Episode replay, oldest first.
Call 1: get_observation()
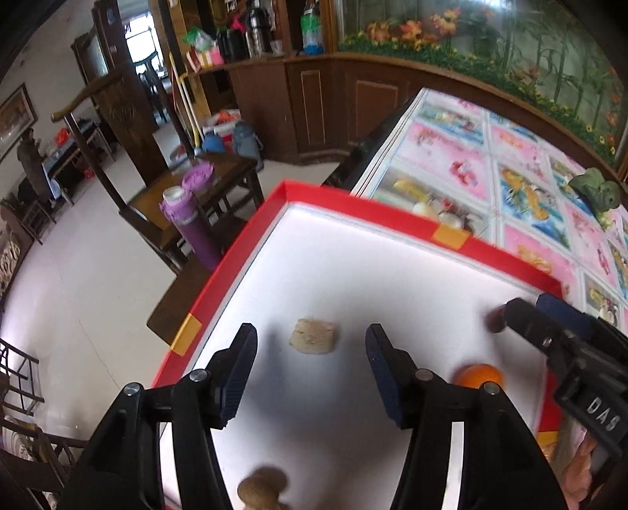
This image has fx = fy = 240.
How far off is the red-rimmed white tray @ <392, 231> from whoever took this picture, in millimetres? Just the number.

177

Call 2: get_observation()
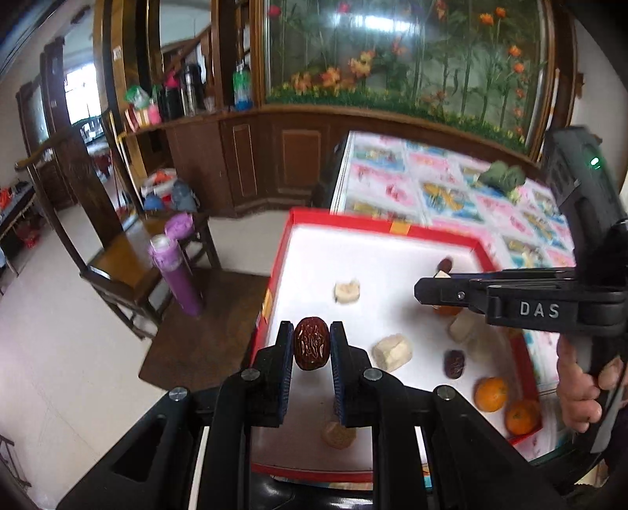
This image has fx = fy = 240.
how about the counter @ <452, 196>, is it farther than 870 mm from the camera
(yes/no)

no

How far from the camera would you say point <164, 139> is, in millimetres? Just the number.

1474

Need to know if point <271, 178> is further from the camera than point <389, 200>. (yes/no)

yes

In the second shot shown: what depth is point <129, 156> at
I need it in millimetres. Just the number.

1352

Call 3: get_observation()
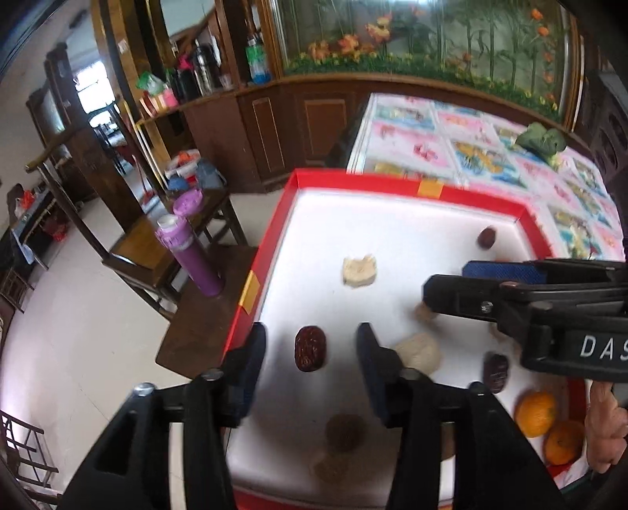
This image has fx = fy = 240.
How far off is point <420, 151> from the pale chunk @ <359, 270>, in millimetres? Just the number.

263

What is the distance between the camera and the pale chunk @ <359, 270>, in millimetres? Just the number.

162

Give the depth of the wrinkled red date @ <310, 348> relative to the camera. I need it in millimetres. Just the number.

132

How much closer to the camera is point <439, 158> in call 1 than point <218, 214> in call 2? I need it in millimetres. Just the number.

1335

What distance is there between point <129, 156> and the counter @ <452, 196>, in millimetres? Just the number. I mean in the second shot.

2067

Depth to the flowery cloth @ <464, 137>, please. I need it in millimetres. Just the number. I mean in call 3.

351

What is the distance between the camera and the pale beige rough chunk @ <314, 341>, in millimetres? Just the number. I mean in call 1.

128

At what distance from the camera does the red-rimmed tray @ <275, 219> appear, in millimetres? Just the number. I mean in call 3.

185

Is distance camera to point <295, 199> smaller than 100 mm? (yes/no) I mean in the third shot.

no

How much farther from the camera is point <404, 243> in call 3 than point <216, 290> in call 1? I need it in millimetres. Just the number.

50

